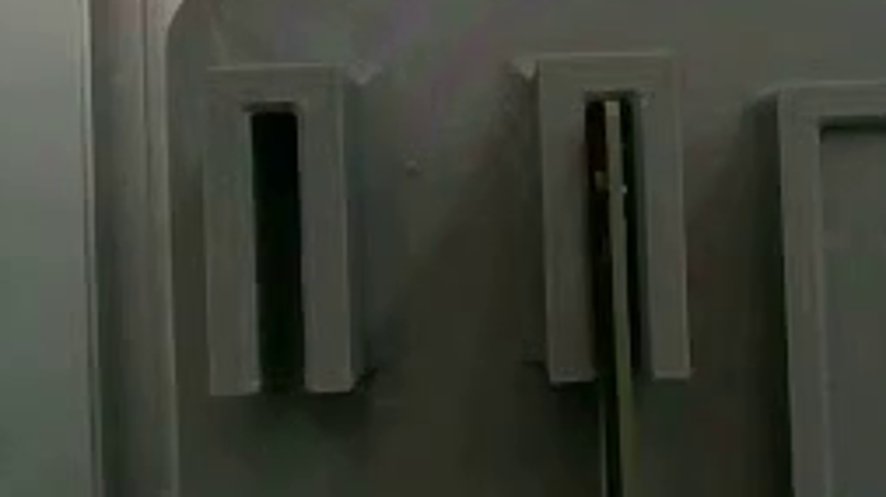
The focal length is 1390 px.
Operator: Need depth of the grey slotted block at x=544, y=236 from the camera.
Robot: 15.6 cm
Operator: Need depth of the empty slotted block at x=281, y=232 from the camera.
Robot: 15.2 cm
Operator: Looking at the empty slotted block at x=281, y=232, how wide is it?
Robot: 1.6 cm
